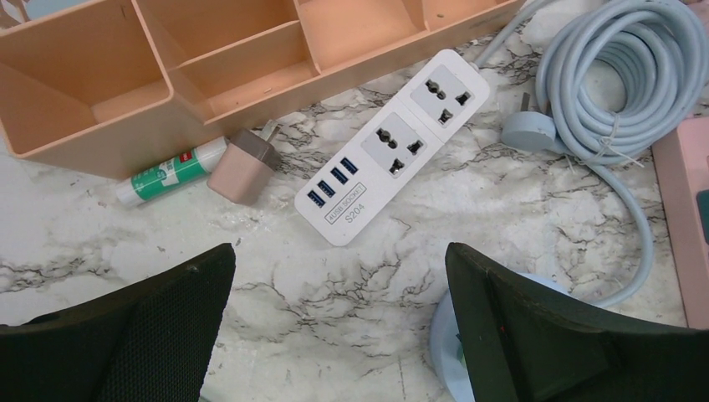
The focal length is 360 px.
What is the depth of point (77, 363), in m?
0.064
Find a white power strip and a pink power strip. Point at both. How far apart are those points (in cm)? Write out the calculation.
White power strip: pixel (358, 182), depth ≈ 24.4 cm
Pink power strip: pixel (680, 151), depth ≈ 26.5 cm
Gap across the image ≈ 24.0 cm
Depth gap = 26.5 - 24.4 = 2.1 cm
Straight-line distance = √(gap across the image² + depth gap²) = √(24.0² + 2.1²) = 24.1 cm
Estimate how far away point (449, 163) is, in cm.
28.0
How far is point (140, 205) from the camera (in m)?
0.263
